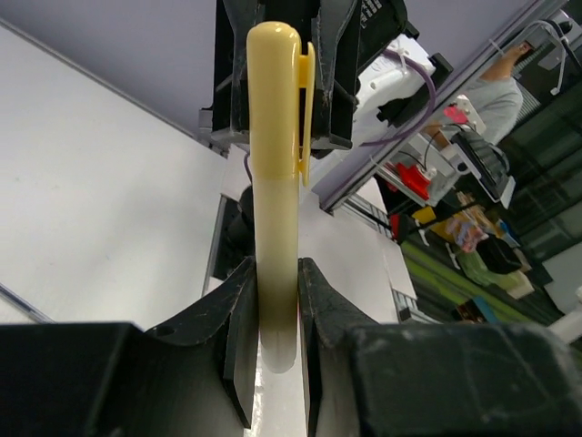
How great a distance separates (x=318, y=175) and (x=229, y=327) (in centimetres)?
47.3

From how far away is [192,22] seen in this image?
0.67m

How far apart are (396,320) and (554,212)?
501.8 centimetres

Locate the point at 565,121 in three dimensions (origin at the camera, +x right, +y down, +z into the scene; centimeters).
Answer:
(341.1, -128.2, 442.1)

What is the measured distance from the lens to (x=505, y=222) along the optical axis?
4339mm

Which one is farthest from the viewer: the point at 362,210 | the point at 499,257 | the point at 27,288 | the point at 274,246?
the point at 499,257

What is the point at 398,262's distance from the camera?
103.5 centimetres

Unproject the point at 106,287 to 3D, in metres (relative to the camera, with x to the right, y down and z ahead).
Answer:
(-0.238, 0.081, 0.450)

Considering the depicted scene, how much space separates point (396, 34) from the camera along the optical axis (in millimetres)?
249

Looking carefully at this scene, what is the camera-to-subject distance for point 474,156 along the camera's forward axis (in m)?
0.66

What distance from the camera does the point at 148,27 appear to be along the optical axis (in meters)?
0.67

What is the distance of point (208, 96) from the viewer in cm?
76.1

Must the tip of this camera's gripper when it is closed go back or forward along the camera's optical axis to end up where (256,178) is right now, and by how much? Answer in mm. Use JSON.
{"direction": "back", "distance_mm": 52}

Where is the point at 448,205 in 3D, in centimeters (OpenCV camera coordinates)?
(91.0, -10.8, 207.8)

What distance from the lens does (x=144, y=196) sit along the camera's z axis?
58.3 centimetres

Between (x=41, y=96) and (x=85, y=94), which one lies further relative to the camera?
(x=85, y=94)

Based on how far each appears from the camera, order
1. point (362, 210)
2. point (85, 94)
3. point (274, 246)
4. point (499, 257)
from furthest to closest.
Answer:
point (499, 257), point (362, 210), point (85, 94), point (274, 246)

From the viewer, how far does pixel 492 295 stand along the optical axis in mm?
3823

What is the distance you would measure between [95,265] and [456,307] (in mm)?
3214

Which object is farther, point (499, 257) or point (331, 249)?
point (499, 257)

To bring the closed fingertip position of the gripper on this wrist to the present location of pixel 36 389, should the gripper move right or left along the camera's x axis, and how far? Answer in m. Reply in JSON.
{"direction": "left", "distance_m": 0.017}

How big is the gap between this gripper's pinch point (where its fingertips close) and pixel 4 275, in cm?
39.1

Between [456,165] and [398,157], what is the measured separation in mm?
670

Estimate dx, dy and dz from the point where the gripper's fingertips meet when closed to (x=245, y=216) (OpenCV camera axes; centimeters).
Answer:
(-7.4, -2.9, 43.8)

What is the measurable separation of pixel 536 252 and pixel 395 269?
16.134ft

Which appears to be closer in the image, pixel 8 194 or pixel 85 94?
pixel 8 194

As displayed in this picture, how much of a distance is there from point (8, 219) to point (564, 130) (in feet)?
18.46
